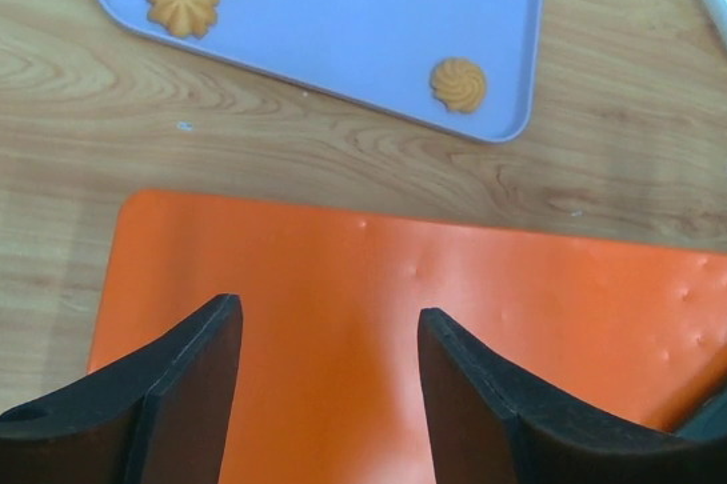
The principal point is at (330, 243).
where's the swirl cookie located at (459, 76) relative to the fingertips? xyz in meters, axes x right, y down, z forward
[0.093, -0.137, 0.261]
